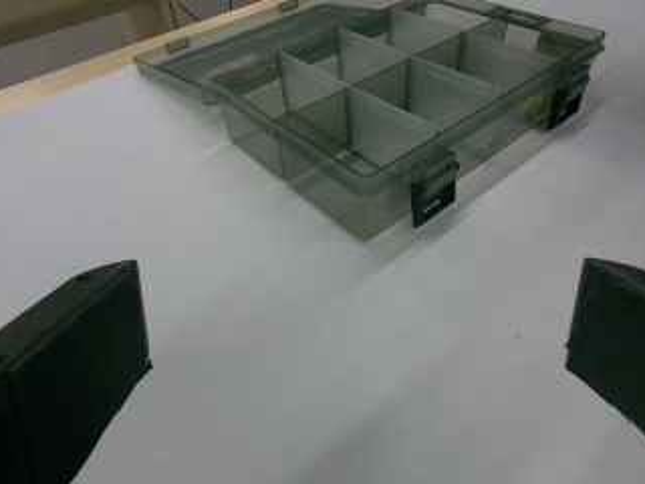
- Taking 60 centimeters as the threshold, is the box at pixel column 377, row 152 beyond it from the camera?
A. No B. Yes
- A. No
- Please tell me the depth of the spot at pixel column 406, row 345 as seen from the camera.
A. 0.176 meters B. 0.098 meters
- A. 0.176 meters
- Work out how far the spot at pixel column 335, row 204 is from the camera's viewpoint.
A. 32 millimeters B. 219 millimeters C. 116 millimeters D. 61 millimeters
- B. 219 millimeters
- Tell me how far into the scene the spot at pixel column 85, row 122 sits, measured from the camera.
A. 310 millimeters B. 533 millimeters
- A. 310 millimeters
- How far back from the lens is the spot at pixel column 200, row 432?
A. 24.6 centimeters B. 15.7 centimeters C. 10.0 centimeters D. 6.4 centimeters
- B. 15.7 centimeters
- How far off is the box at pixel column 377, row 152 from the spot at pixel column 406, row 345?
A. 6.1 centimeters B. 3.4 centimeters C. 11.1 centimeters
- C. 11.1 centimeters
